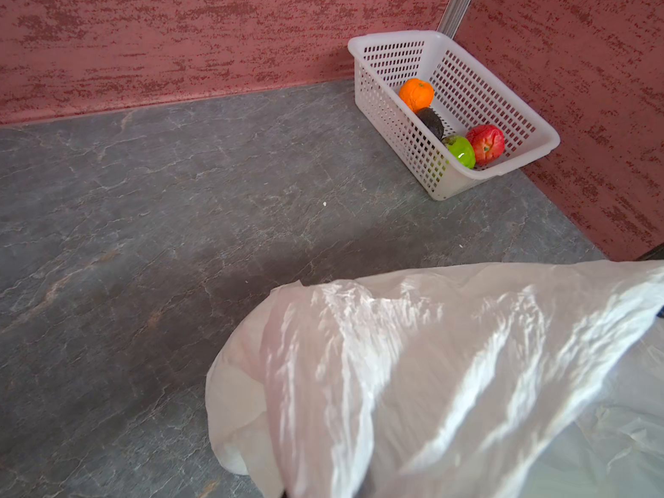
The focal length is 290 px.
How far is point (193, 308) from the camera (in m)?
0.342
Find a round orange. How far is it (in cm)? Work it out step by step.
Position in the image: (416, 92)
Edge pixels: (405, 82), (429, 105)
Apparent size = √((429 - 405)² + (105 - 82)²) = 33 px
Real size ≈ 6.4 cm
Depth = focal length × real size / apparent size = 290 × 6.4 / 33 = 56.2 cm
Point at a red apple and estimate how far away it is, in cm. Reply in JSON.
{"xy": [487, 139], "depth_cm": 53.0}
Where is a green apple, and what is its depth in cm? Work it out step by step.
Position in the image: (456, 142)
Edge pixels: (449, 136), (475, 163)
Apparent size = √((475 - 449)² + (163 - 136)²) = 37 px
Real size ≈ 6.1 cm
Depth = focal length × real size / apparent size = 290 × 6.1 / 37 = 47.8 cm
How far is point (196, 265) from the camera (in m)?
0.369
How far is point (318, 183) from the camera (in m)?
0.482
